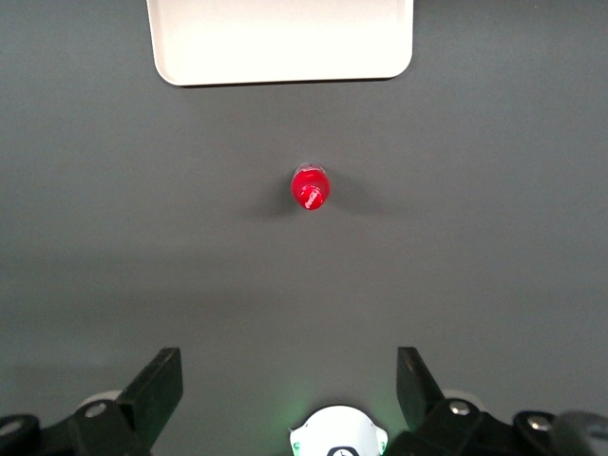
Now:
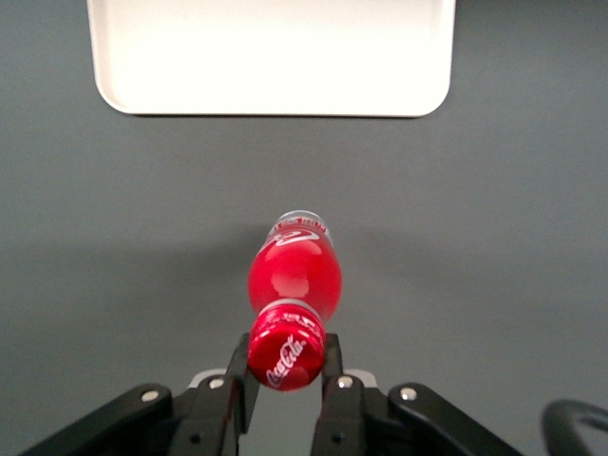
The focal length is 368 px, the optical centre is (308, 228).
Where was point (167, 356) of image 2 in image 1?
[212, 267]
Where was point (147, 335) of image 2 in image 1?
[197, 252]
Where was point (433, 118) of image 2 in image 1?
[402, 78]
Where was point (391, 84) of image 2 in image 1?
[369, 54]
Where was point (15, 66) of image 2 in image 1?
[96, 55]
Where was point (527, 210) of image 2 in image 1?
[477, 146]
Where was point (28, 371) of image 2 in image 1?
[113, 281]
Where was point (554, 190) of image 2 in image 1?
[497, 130]
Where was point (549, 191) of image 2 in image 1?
[494, 131]
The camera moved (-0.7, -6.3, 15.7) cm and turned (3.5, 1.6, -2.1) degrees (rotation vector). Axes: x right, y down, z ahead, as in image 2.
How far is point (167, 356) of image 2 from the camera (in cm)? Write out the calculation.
Match in image 1: (212, 267)
Lens distortion: small
Corrected for the turn = (212, 267) rotated by (-3.5, -1.6, 2.1) degrees = (198, 286)
Shift in y = 286 - 356 = -70 px
Pixels from centre = 286 - 228 = 58 px
Depth = (focal length * move down - pixels from centre * move ahead) / shift = (368 * (-6.3) - 58 * 15.7) / (-70) = (-2318.4 - 910.6) / (-70) = -3229 / (-70) = 46.1 cm
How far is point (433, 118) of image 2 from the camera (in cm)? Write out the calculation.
Match in image 1: (402, 78)
Lens distortion: small
Corrected for the turn = (402, 78) rotated by (-3.5, -1.6, 2.1) degrees = (394, 108)
Shift in x = 394 - 433 = -39 px
Pixels from centre = 394 - 308 = 86 px
Depth = (focal length * move right - pixels from centre * move ahead) / shift = (368 * (-0.7) - 86 * 15.7) / (-39) = (-257.6 - 1350.2) / (-39) = -1607.8 / (-39) = 41.2 cm
